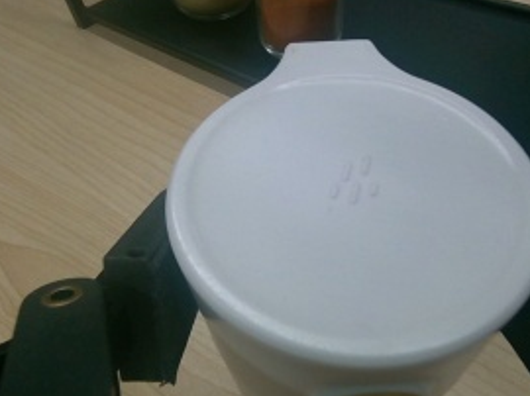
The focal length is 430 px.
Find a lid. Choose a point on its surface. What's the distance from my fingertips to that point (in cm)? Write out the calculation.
Where the fingertips would meet: at (333, 205), depth ≈ 11.2 cm
Lid: at (360, 210), depth ≈ 7.4 cm
Ahead = object depth - fingertip depth = 7.4 - 11.2 = -3.8 cm
Right of the fingertips ≈ 0.1 cm
Down from the fingertips ≈ -0.1 cm
Straight-line distance = √(ahead² + right² + down²) = √((-3.8)² + 0.1² + (-0.1)²) = 3.8 cm
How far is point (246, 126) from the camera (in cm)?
8.7
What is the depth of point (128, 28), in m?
0.39
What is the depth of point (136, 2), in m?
0.43
